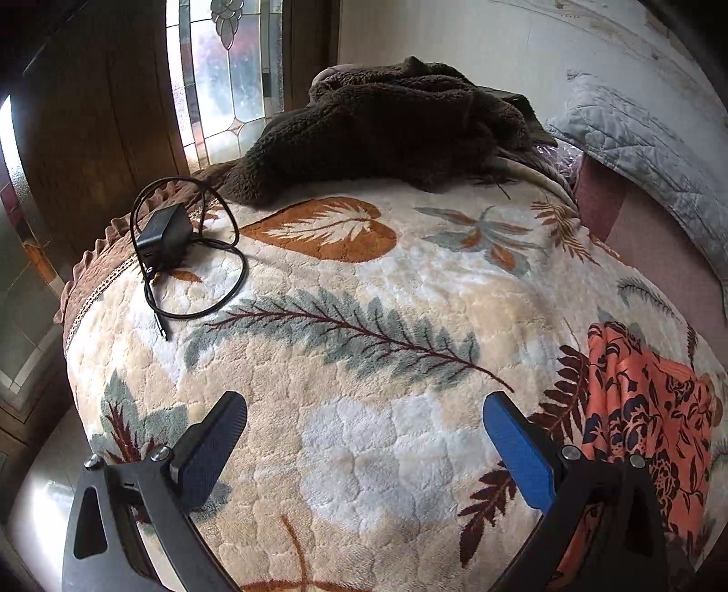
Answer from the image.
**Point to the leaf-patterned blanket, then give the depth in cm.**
[364, 355], 19.4 centimeters

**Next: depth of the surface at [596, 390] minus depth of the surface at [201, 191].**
About -13.3 centimeters.

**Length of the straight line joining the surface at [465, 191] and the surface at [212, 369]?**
About 39.2 centimeters, straight-line.

